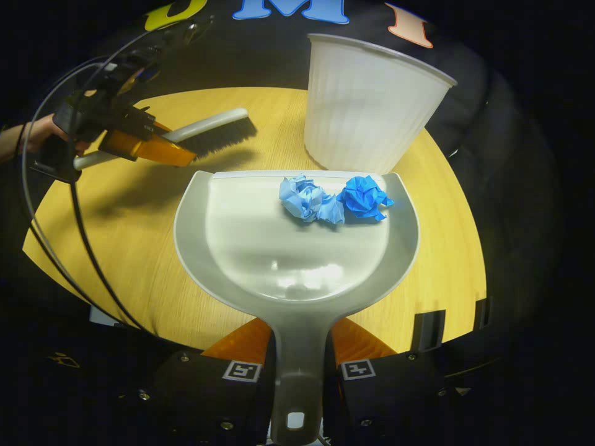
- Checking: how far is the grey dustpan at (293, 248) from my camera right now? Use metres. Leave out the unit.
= 0.16
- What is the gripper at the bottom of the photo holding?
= It is holding a grey dustpan by the handle.
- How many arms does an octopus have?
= Eight arms
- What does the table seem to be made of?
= The table seems to be made of light-coloured wood.
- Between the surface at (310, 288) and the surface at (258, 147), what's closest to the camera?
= surface at (310, 288)
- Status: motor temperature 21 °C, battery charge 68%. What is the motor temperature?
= The motor temperature is 21 °C.
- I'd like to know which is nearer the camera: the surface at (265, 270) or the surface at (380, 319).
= surface at (265, 270)
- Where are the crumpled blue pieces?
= They are in the dustpan, near its front edge.
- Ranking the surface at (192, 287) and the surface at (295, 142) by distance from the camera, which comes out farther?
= surface at (295, 142)
